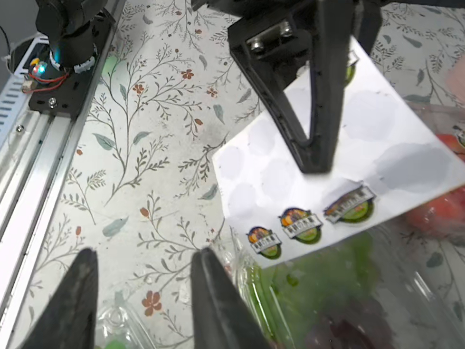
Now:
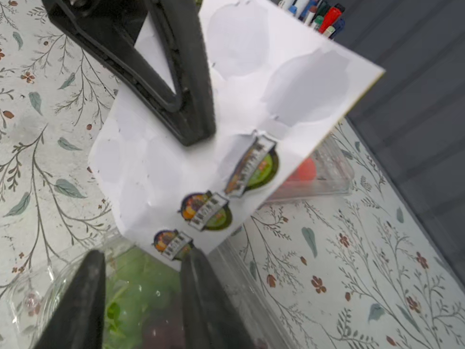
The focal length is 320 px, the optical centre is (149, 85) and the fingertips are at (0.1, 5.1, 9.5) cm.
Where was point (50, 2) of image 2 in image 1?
[235, 42]
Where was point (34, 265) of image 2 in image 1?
[222, 240]
